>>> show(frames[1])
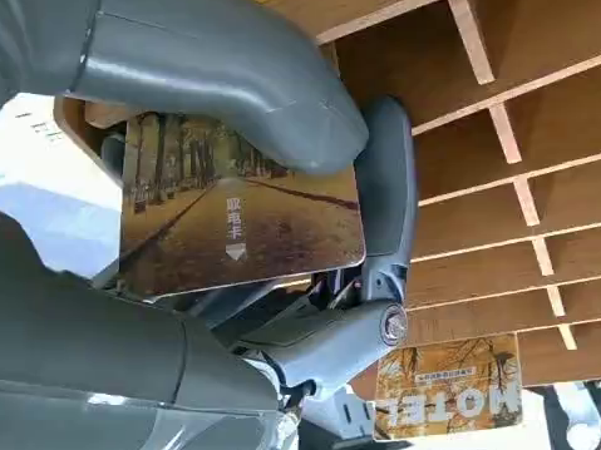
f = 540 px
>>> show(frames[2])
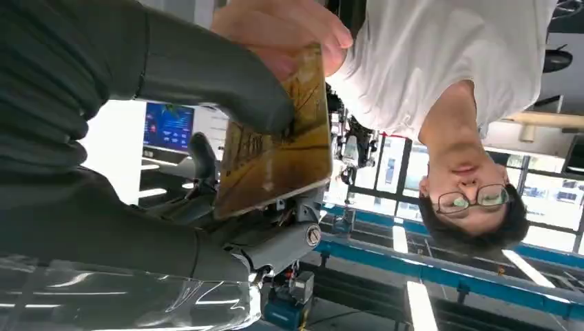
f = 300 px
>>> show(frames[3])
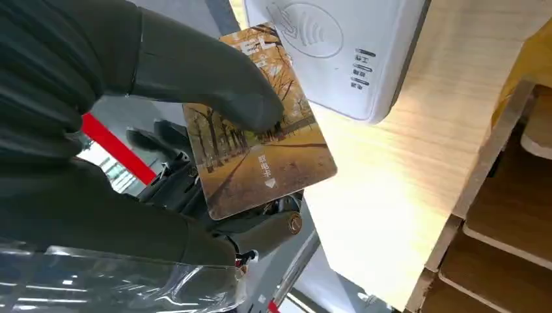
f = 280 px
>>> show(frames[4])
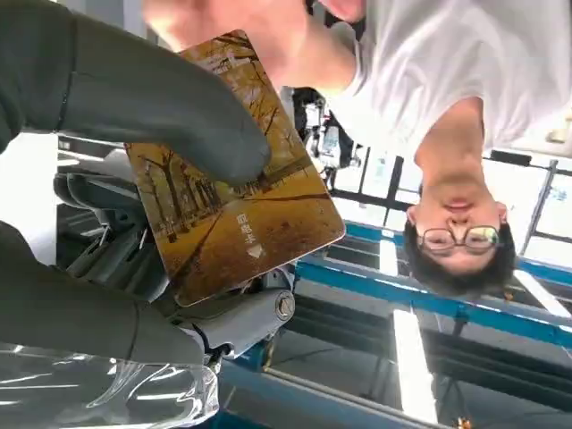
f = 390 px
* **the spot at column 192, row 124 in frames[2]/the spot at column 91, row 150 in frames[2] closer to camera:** spot at column 91, row 150 in frames[2]
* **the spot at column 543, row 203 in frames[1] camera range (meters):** 0.157
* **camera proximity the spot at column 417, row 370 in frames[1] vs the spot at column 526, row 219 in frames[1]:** spot at column 526, row 219 in frames[1]
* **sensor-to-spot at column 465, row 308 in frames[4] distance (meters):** 4.510
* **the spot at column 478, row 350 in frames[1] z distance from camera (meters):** 0.201
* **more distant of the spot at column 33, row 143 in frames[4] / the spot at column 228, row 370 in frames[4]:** spot at column 33, row 143 in frames[4]
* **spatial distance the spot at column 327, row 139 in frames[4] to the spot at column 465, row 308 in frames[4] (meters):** 2.478
